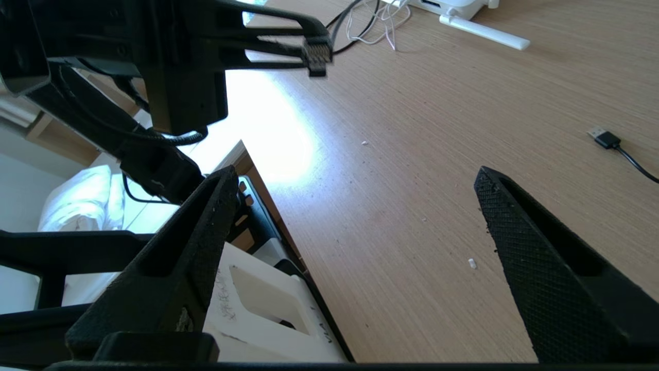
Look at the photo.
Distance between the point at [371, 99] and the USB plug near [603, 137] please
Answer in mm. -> 341 mm
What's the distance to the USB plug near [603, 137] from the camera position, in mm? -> 336 mm
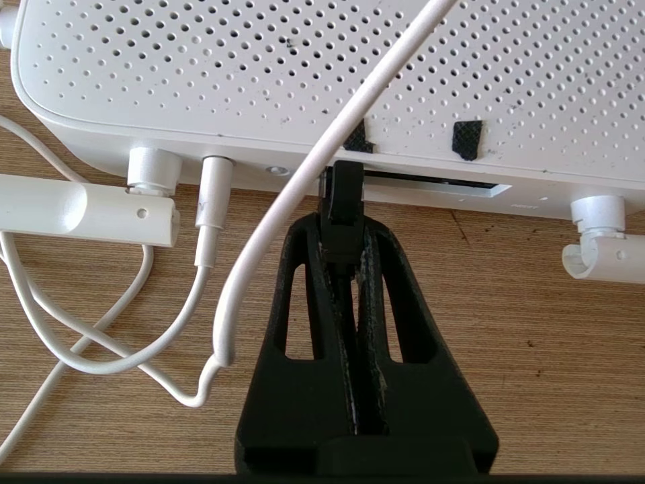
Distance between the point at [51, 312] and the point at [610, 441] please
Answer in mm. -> 191 mm
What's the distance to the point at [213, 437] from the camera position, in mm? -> 136 mm
